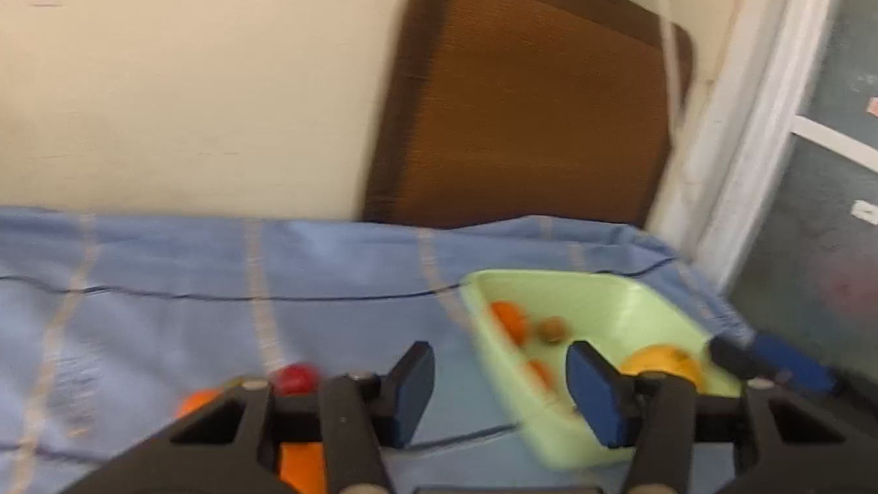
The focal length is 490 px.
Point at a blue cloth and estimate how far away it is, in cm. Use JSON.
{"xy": [102, 319], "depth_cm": 24.0}
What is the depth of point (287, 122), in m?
0.380
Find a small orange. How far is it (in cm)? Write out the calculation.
Pixel: (508, 313)
Endpoints: (501, 301), (525, 339)
Size in pixels = sqrt((525 - 501)^2 + (339 - 301)^2) = 45 px
Real size ≈ 3.2 cm
Distance from the camera = focal length * real size / size in pixels = 490 * 3.2 / 45 = 34.8 cm
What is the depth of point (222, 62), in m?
0.328
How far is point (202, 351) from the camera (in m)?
0.260
